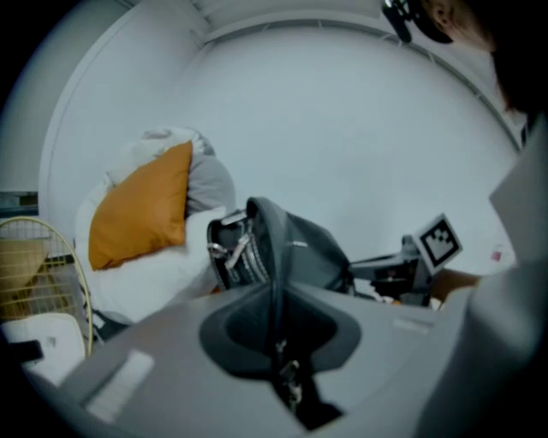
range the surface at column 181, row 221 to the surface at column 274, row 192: 0.41 m.
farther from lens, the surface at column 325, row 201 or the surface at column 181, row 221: The surface at column 325, row 201.
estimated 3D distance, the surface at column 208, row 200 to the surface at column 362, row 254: 0.63 m.
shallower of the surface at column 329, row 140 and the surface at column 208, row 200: The surface at column 208, row 200.
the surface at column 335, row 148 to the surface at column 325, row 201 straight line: 0.25 m.
